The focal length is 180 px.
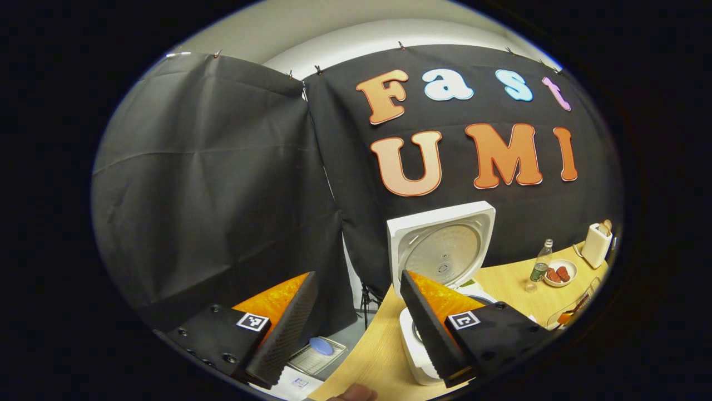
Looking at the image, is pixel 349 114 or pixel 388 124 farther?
pixel 349 114

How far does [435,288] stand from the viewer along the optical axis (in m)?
0.103

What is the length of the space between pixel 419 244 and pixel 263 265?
0.525 m

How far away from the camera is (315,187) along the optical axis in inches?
34.89

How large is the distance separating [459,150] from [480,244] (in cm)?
48.3

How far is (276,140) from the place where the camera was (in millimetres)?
678

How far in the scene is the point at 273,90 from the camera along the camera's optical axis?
697 millimetres

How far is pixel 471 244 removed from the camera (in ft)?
1.036

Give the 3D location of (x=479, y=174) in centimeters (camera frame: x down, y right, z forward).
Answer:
(-13.1, 50.9, 59.0)

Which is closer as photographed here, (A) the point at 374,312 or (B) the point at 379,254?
(B) the point at 379,254

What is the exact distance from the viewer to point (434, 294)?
9.6 centimetres

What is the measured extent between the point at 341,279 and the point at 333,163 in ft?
2.580

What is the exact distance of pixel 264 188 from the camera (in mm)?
590

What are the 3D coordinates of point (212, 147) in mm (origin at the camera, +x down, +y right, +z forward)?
(-199, -455, 404)

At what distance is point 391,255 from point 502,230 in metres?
0.637

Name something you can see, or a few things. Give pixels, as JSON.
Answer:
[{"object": "cooker", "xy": [423, 345]}]

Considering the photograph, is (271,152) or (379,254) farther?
(379,254)

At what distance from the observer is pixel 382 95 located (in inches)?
28.74
